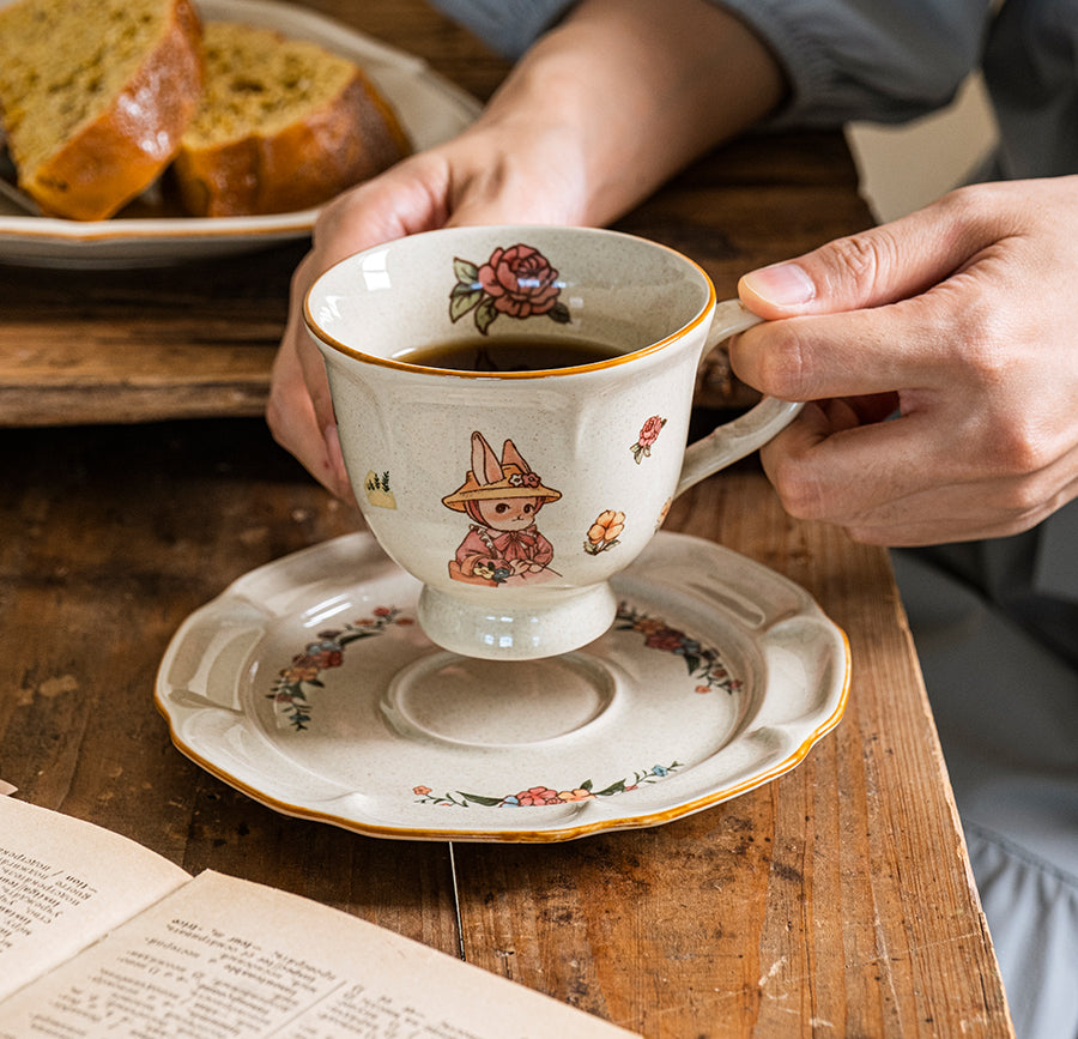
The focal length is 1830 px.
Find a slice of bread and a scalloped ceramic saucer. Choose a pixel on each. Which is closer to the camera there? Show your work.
Slice of bread: at (280, 127), depth ~ 56.1 cm
Scalloped ceramic saucer: at (501, 729), depth ~ 39.5 cm
Comparison: 39.5 < 56.1
Closer to the camera: scalloped ceramic saucer
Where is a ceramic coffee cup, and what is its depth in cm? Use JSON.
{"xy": [521, 435], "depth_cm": 36.3}
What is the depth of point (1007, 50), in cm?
61.6
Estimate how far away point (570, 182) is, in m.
0.51
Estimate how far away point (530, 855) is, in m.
0.37
